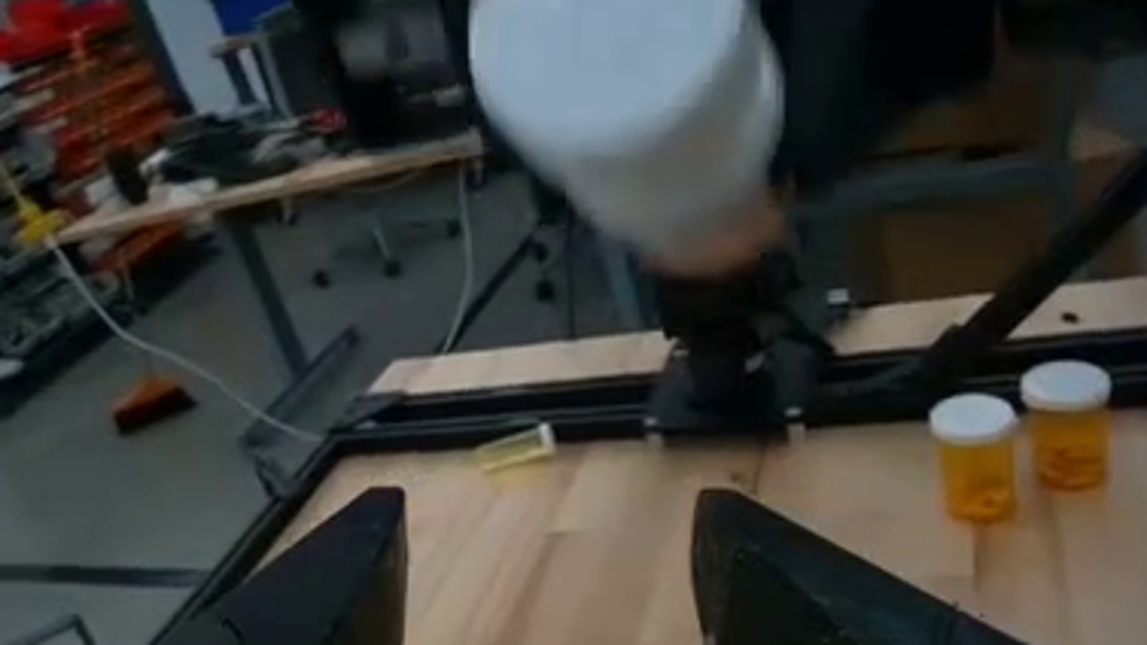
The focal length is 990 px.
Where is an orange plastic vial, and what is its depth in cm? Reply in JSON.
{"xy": [972, 421], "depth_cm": 58.8}
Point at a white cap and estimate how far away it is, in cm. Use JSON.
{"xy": [1066, 387], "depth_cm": 58.3}
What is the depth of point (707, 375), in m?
0.771
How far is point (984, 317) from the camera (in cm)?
66.3
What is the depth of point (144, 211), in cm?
272.9
